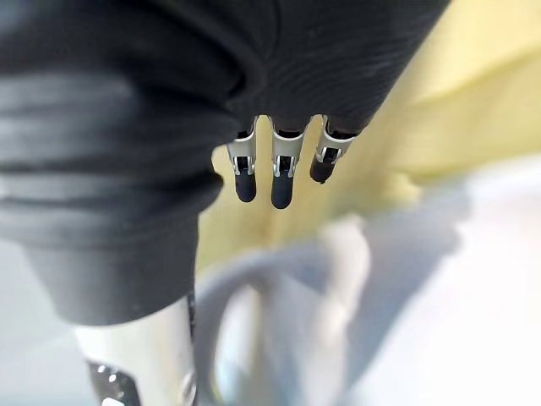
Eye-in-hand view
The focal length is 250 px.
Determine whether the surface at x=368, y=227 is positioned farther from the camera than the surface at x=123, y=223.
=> Yes
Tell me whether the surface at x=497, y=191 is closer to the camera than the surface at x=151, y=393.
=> No
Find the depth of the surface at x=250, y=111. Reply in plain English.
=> Around 2.6 in.
